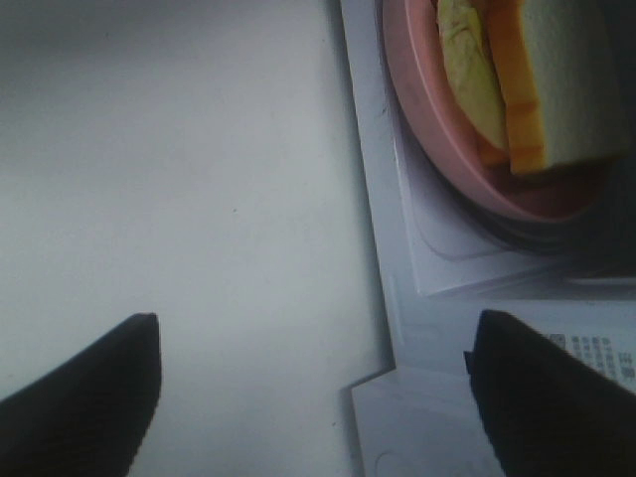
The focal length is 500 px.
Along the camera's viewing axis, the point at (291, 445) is 272 millimetres out.
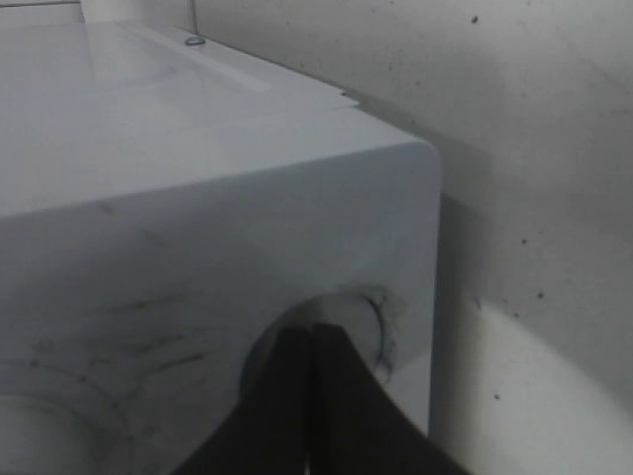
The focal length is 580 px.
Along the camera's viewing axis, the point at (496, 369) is 146 millimetres out.
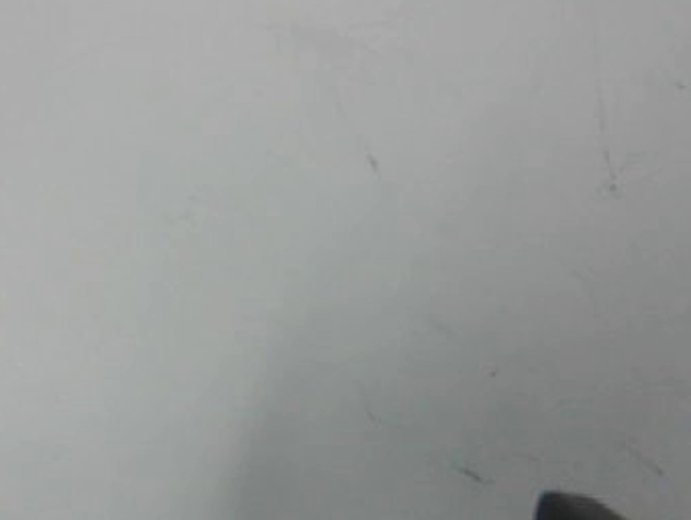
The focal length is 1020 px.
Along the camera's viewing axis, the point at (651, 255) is 264 millimetres out.
